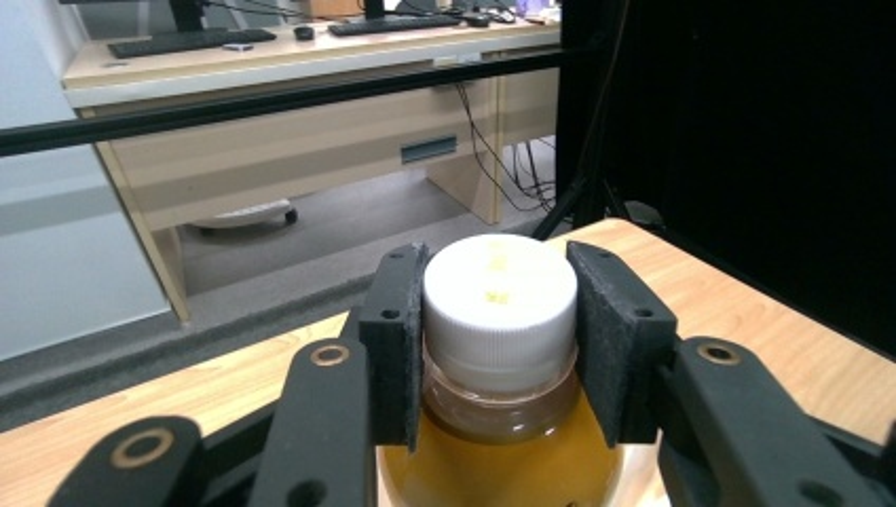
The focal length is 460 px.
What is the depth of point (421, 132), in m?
1.524
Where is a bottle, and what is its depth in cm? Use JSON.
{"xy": [512, 448], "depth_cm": 8.4}
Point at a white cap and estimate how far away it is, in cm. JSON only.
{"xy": [518, 286], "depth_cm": 8.9}
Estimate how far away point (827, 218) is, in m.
1.175
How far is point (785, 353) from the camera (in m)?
0.461
